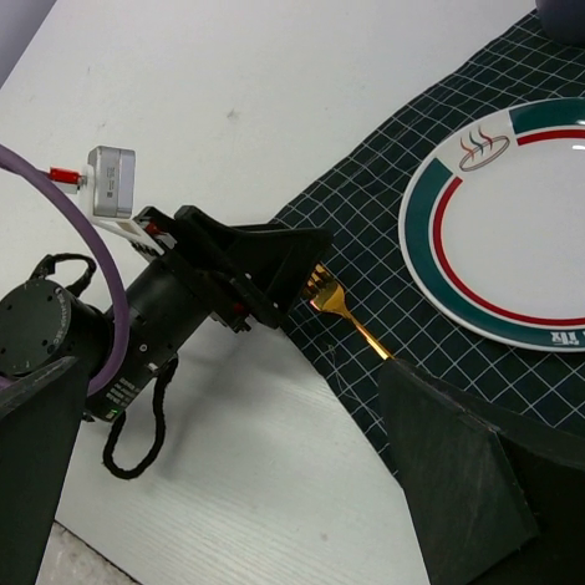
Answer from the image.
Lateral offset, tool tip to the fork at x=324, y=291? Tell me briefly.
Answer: 2.9 inches right, approximately.
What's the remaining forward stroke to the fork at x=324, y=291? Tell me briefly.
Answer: Looks like 7.1 inches.
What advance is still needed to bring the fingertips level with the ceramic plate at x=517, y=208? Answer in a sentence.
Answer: I'd say 8.0 inches.
